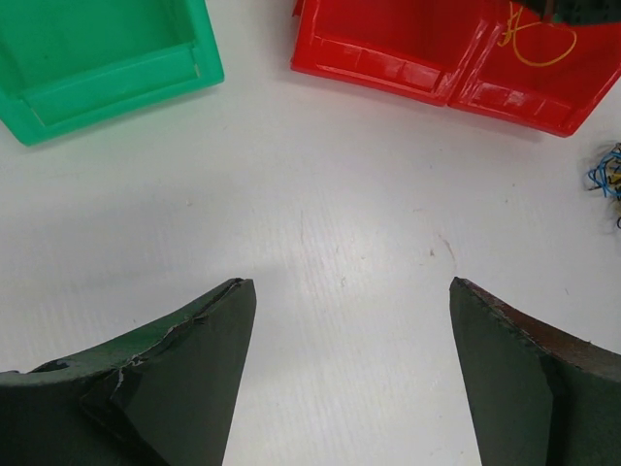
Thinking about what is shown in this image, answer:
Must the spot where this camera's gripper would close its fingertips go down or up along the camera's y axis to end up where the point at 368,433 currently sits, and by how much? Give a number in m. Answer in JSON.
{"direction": "down", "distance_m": 0.131}

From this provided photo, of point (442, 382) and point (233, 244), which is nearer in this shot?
point (233, 244)

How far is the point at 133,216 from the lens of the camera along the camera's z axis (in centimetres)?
28.8

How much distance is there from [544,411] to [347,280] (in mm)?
245

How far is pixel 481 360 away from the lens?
0.106m

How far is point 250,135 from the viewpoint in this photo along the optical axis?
0.308m

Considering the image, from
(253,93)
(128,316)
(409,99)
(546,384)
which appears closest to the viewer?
(546,384)

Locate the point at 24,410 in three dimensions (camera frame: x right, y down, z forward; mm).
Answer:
(-33, 20, 50)

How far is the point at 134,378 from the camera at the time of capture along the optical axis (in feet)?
0.237

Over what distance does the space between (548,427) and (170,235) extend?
0.264 metres

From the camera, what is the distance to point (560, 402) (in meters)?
0.064

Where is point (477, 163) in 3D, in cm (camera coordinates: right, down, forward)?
(14.3, -6.0, 34.5)

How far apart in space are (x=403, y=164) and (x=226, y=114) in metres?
0.140

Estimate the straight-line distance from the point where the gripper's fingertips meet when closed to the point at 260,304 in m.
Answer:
0.162

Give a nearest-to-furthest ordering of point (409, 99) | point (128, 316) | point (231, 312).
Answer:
point (231, 312) < point (128, 316) < point (409, 99)

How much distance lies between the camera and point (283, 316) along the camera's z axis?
11.91 inches

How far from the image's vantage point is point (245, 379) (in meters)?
0.294

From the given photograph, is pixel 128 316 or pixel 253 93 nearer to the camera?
pixel 128 316

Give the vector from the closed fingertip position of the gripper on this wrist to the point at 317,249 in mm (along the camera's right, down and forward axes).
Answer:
(-7, -8, 163)

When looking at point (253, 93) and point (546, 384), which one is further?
point (253, 93)

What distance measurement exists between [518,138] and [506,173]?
0.117ft

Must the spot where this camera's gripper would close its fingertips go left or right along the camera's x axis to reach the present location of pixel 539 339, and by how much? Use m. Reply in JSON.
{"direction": "right", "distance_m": 0.035}

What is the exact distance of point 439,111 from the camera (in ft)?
1.120

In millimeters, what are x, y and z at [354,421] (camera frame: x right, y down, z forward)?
(32, 141, 307)

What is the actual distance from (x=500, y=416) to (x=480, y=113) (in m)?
0.276

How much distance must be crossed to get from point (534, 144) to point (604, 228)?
110 mm

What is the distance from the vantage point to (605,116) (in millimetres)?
379
